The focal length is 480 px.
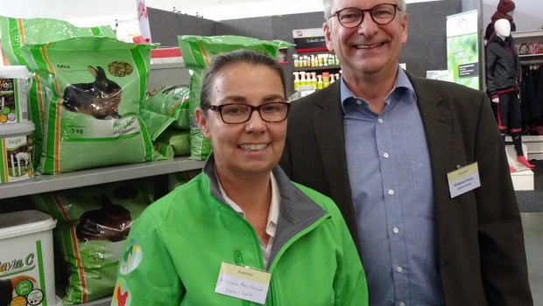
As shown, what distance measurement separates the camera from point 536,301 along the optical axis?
10.3 feet

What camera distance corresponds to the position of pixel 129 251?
1.22 metres

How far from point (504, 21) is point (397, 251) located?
21.6 ft

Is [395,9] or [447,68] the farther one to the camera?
[447,68]

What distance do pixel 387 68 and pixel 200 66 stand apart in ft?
2.37

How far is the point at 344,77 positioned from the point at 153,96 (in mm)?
898

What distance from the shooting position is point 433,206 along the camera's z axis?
5.03ft

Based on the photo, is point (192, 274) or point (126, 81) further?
point (126, 81)

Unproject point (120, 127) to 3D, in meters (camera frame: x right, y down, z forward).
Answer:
(-0.53, -0.09, 1.68)

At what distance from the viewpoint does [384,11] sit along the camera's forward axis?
1483mm

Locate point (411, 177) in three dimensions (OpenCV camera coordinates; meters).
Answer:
(0.45, 0.08, 1.53)

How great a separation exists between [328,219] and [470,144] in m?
0.61

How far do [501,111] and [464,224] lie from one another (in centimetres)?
648

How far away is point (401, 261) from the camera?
1.51 m

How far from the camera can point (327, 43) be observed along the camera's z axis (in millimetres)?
1675

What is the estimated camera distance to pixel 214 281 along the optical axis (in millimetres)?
1162

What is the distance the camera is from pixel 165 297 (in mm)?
1146

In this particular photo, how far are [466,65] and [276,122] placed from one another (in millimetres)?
6594

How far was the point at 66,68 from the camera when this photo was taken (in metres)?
1.60

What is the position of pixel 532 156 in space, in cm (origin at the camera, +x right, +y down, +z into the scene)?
(459, 7, 843)

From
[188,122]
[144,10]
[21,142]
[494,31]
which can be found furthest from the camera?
[494,31]

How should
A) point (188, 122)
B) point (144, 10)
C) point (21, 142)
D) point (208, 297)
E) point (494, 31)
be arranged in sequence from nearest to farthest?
1. point (208, 297)
2. point (21, 142)
3. point (188, 122)
4. point (144, 10)
5. point (494, 31)

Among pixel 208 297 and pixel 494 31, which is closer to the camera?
pixel 208 297
